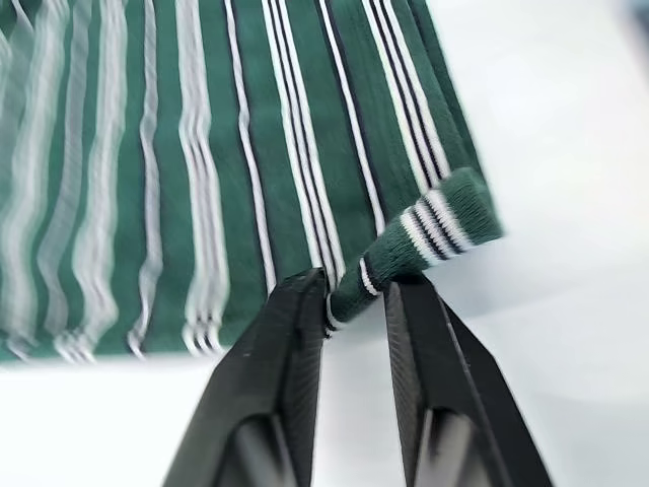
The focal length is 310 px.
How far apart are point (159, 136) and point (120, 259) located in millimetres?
59

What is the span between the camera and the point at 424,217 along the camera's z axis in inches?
2.91

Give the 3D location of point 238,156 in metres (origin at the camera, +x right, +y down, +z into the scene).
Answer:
(-0.040, -0.043, 0.128)

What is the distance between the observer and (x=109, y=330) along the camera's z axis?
0.125m

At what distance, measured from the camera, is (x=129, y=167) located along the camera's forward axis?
14.4cm

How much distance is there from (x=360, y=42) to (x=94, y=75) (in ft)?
0.478

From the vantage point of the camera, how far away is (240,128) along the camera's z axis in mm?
131

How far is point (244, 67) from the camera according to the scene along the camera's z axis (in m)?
0.142

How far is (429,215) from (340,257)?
44mm

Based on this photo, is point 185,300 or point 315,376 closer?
point 315,376

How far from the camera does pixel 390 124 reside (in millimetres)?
117

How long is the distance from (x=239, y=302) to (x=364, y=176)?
65mm

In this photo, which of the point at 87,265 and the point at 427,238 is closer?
the point at 427,238

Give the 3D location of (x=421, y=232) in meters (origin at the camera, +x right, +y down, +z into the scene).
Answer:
(0.021, -0.007, 0.074)

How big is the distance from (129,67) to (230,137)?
8.5cm

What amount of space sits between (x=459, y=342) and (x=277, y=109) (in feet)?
0.385

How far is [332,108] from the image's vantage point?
4.94 inches

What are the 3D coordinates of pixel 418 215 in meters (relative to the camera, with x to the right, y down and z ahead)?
(0.021, -0.011, 0.075)

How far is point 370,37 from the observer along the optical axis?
0.127 meters

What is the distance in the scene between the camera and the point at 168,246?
0.129 m

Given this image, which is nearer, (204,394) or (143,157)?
(204,394)
